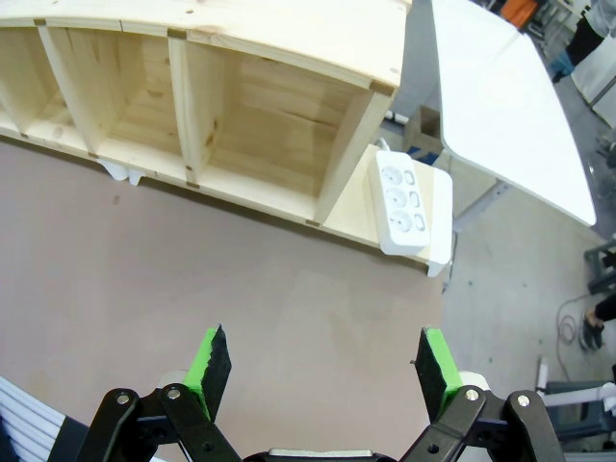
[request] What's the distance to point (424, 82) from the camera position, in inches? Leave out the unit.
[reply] 77.6
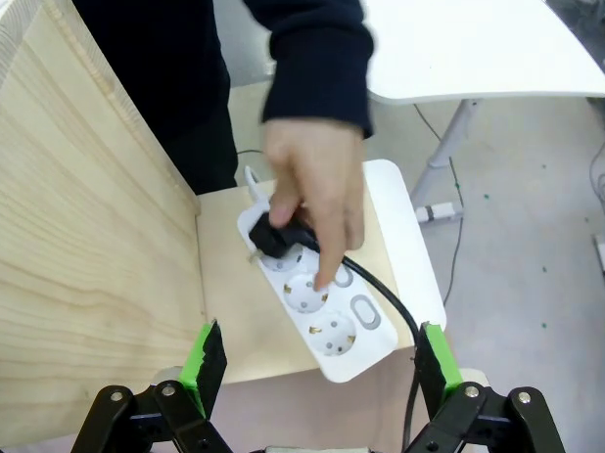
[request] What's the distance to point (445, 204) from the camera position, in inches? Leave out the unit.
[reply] 53.3
